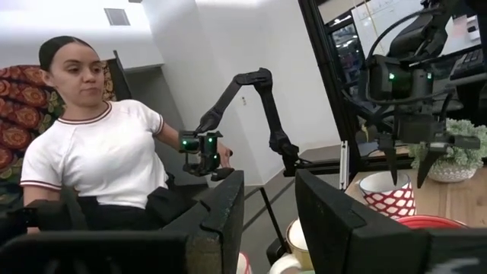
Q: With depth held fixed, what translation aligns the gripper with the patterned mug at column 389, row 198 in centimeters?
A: 23.0 centimeters to the right / 18.8 centimeters down
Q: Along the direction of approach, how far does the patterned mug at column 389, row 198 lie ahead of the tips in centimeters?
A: 26.0 centimeters
